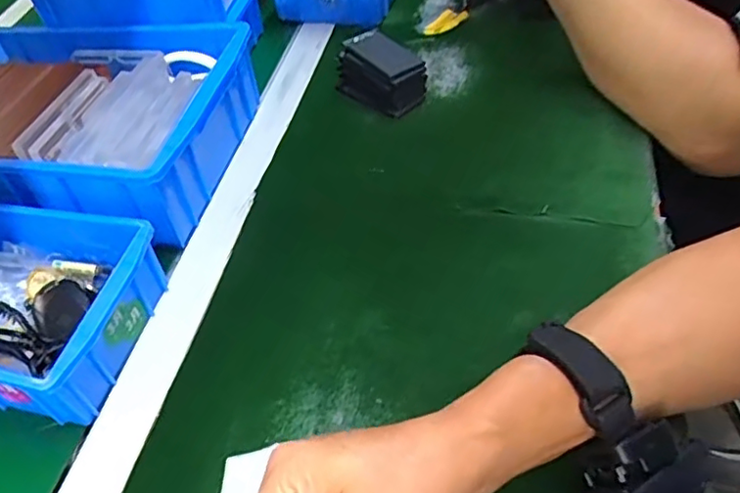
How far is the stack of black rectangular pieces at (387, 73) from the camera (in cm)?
58.1
